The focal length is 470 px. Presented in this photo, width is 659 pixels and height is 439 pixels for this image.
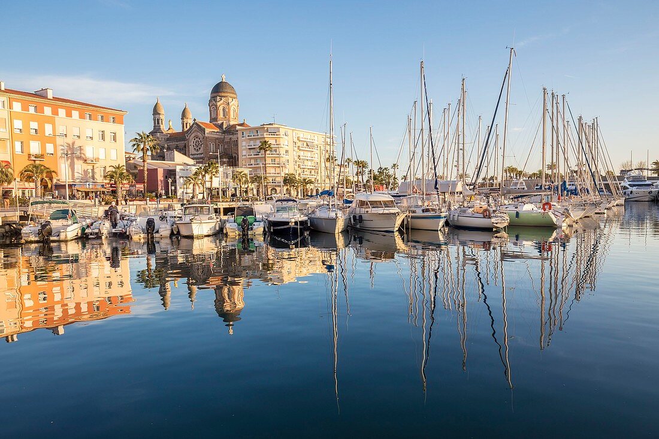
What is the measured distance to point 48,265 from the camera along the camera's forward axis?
77.0ft

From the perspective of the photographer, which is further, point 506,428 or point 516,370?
point 516,370

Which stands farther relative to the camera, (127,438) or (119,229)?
(119,229)

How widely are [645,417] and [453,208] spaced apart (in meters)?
37.8

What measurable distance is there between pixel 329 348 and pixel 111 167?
66739 millimetres

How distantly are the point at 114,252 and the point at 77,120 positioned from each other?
4341 cm

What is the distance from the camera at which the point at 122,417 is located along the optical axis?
7.04 m

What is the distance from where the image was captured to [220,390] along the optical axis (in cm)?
799

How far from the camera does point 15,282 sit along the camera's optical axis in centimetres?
1845

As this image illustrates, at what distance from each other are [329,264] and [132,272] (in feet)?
29.7

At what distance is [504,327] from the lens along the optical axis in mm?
11336

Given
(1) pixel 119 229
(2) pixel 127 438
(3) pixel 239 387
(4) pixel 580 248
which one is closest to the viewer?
(2) pixel 127 438

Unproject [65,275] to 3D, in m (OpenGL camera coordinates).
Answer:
(-11.35, -2.39, -20.00)

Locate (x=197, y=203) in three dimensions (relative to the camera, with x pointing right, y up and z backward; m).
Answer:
(-17.66, 2.17, -62.62)

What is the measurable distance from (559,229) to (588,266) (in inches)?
805

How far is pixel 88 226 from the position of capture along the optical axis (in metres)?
38.1

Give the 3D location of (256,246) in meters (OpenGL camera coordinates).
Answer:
(-4.99, -1.83, -31.70)

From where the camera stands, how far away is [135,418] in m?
7.03

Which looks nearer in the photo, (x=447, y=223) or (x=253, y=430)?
(x=253, y=430)

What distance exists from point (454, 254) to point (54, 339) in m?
19.3

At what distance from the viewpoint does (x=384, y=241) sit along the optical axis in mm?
32406

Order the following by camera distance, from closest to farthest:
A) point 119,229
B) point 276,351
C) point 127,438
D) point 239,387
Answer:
point 127,438, point 239,387, point 276,351, point 119,229

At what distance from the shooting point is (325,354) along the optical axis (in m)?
9.70
